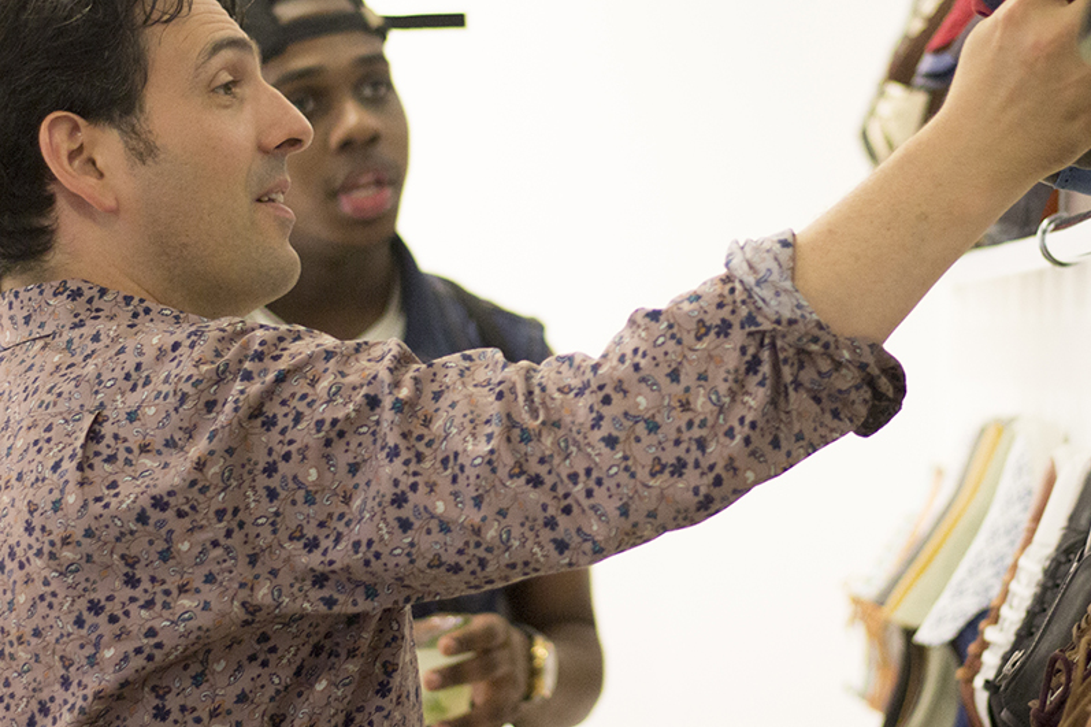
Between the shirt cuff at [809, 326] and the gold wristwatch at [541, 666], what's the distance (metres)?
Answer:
Straight-line distance, the shirt cuff at [809, 326] to the gold wristwatch at [541, 666]: 0.74 m.
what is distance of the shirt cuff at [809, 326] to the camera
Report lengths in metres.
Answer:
Looking through the camera, the shirt cuff at [809, 326] is about 1.12 m away.
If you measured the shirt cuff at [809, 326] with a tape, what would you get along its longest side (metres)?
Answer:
The maximum extent of the shirt cuff at [809, 326] is roughly 0.14 m.
